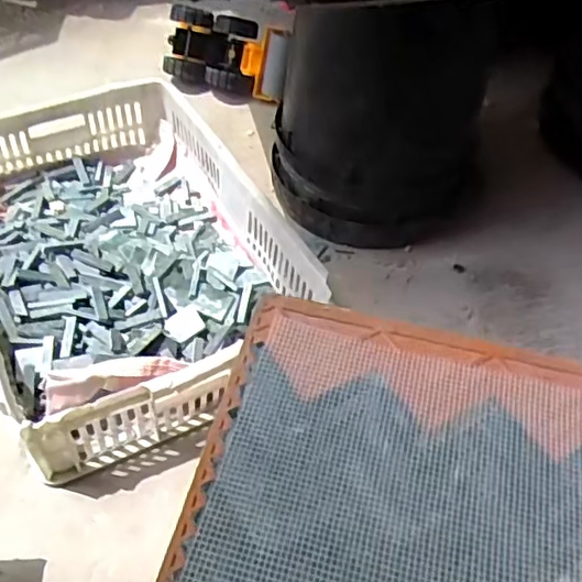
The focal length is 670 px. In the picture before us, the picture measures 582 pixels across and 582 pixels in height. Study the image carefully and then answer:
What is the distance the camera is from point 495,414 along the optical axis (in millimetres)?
502

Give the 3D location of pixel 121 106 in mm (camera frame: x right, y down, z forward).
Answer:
(-264, -287, 1039)

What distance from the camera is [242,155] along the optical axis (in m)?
1.174

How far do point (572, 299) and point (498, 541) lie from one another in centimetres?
67.1

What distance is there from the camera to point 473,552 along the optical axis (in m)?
0.436

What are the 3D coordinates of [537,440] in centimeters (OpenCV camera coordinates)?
(17.7, 10.8, 49.0)

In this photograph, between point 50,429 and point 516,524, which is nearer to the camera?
point 516,524

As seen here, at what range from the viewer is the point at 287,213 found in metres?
1.075

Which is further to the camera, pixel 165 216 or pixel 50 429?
pixel 165 216

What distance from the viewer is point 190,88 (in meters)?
1.229

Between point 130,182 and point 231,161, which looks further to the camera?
point 130,182

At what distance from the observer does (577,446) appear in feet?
1.605

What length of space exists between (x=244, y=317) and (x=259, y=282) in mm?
67

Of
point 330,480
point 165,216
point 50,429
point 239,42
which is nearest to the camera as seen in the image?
point 330,480

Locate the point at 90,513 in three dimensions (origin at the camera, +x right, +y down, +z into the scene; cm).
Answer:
(-22.9, 25.4, 75.9)

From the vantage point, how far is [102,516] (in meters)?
0.759

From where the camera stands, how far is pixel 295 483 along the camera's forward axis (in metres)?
0.456

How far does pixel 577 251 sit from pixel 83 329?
77.5 cm

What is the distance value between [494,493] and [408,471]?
2.30 inches

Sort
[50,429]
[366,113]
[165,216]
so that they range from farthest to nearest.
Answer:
[165,216], [366,113], [50,429]

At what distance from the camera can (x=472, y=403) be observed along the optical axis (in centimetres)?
50.6

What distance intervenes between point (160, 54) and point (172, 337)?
0.687 meters

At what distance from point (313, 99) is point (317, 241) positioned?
227 millimetres
